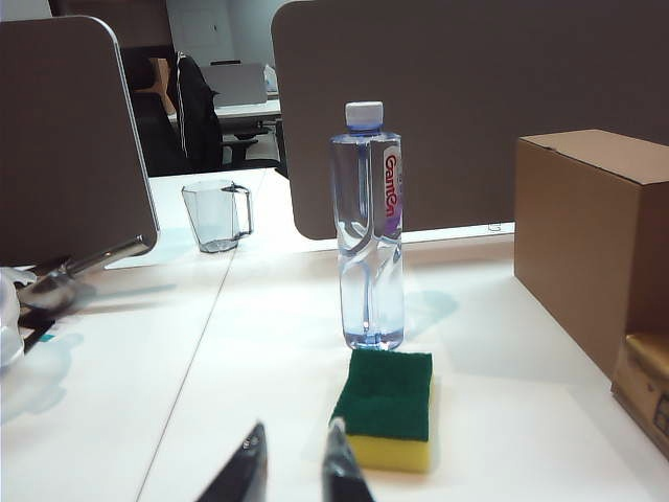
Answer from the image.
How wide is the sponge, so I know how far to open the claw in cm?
About 6.9 centimeters

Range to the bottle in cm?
About 41.6 centimeters

